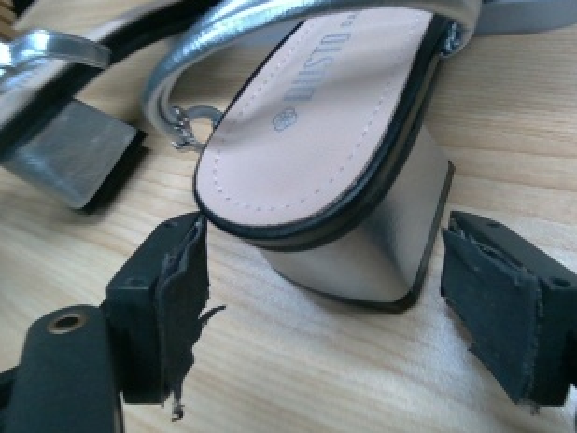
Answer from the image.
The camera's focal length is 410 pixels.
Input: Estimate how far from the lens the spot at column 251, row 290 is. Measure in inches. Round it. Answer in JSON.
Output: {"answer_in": 6}
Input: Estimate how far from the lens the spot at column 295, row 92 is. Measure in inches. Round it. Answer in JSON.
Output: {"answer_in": 4}
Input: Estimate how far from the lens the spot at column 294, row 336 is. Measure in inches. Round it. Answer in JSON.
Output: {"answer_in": 5}
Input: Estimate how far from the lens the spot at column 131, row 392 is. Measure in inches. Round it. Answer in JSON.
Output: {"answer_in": 3}
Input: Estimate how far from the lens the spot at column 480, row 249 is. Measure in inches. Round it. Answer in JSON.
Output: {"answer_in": 3}
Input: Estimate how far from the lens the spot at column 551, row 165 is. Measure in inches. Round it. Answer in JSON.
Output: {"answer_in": 5}
